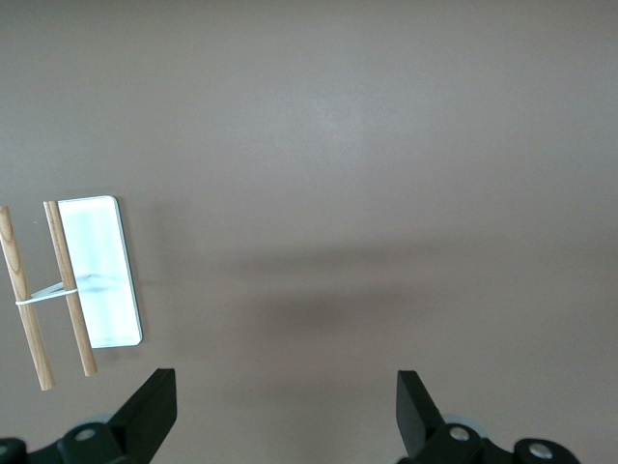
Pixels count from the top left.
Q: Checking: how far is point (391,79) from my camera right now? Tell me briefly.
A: About 51.1 centimeters from the camera.
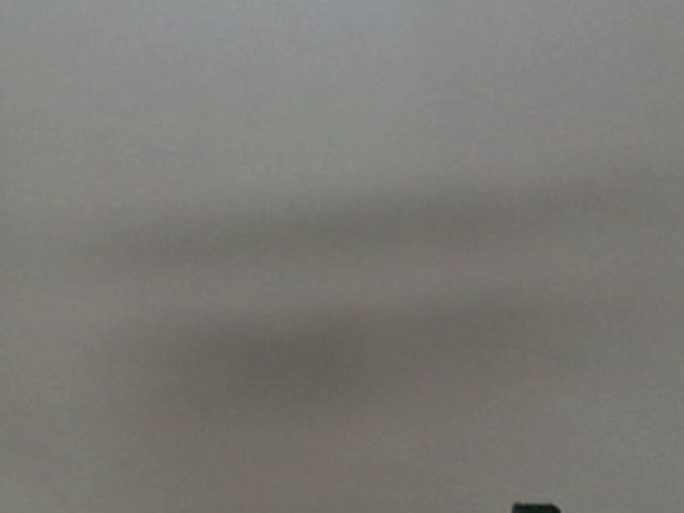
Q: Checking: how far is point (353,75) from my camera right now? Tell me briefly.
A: About 54.1 centimeters from the camera.
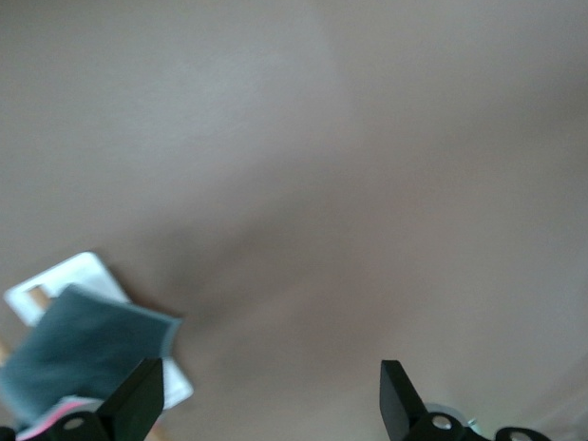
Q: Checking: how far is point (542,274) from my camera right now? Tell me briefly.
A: About 61.8 centimeters from the camera.
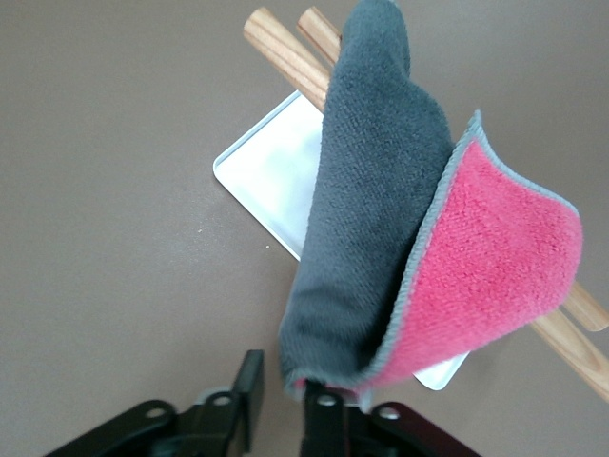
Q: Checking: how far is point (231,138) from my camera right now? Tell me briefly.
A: About 27.5 centimeters from the camera.
